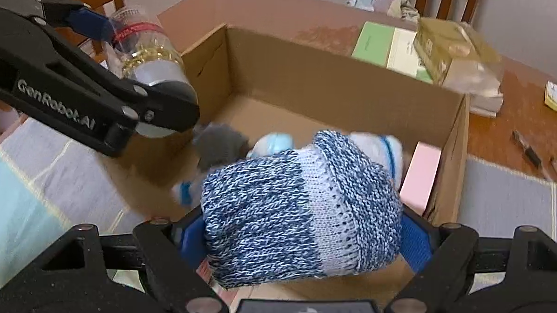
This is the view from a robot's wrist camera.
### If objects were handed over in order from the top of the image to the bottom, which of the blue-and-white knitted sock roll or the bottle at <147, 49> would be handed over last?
The blue-and-white knitted sock roll.

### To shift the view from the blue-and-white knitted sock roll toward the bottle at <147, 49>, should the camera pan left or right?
Left.

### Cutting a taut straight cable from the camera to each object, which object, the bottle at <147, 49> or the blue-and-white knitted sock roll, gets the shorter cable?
The blue-and-white knitted sock roll.

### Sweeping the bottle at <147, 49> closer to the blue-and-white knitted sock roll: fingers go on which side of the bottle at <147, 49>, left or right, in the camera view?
Left.

